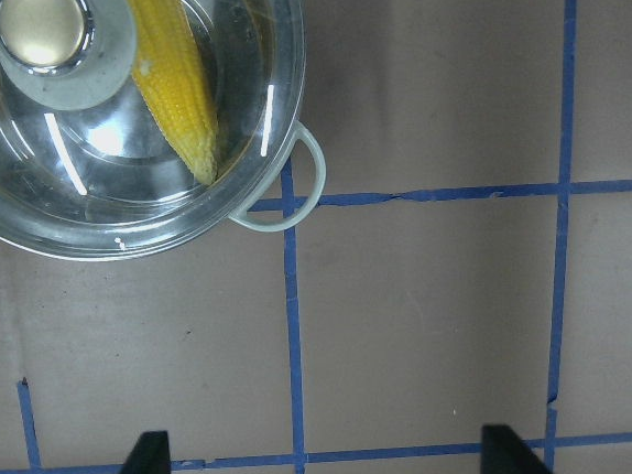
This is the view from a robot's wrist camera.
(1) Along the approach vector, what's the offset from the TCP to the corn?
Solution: About 17.7 cm
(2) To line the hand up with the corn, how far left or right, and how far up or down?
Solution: 8.5 cm left; 15.4 cm up
